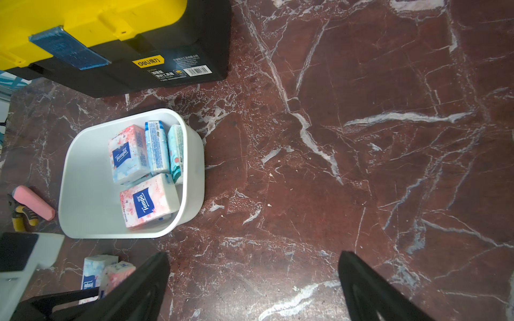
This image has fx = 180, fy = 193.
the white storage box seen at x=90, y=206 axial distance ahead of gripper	19.0 centimeters.
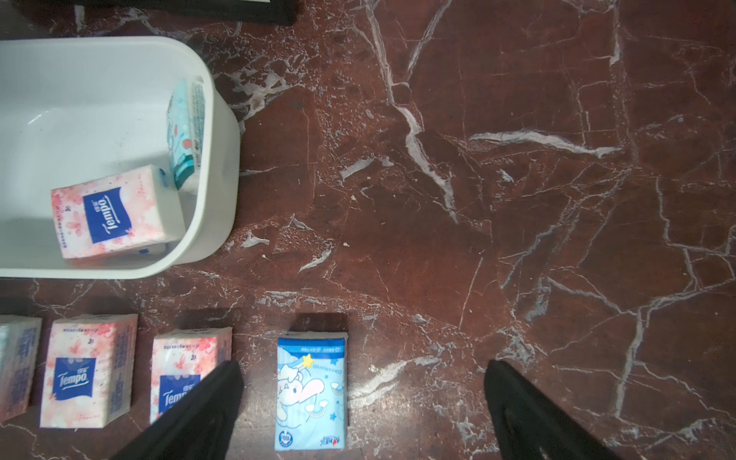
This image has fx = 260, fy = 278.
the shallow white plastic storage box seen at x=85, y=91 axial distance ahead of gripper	19.7 centimeters.
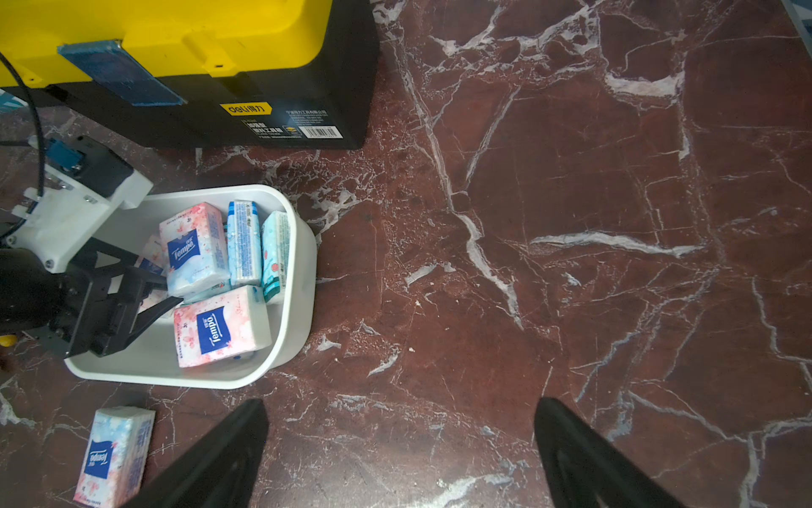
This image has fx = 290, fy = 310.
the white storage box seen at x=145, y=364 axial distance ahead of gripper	13.4 centimeters.
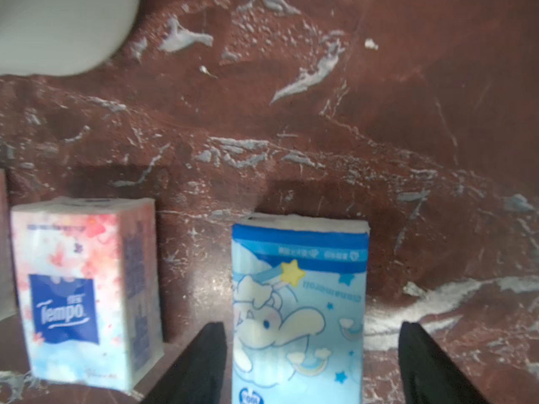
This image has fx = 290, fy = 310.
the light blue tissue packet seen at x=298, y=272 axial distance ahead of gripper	1.7 centimeters.
